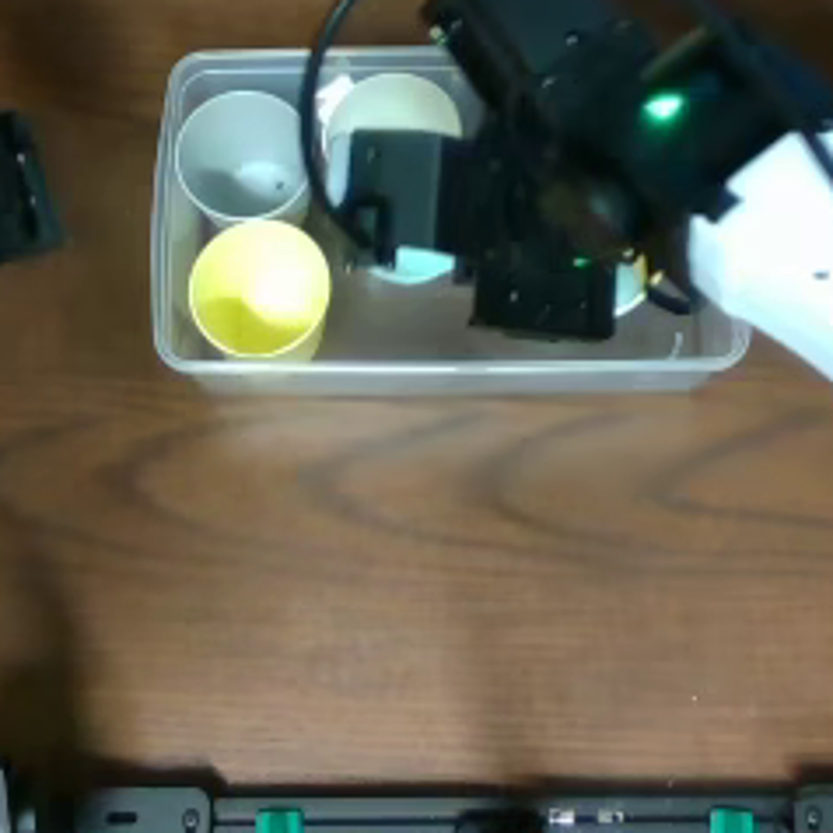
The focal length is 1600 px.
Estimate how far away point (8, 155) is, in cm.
70.9
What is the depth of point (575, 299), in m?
0.694
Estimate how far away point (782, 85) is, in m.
0.523
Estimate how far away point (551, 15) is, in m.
0.583
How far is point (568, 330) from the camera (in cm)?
69.0
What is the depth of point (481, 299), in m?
0.681
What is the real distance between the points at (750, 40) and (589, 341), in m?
0.197
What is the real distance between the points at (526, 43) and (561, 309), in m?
0.153
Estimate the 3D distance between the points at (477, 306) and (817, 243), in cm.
21.3
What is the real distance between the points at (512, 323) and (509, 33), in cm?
14.9
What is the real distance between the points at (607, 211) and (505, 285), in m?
0.163
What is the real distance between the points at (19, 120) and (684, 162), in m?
0.334
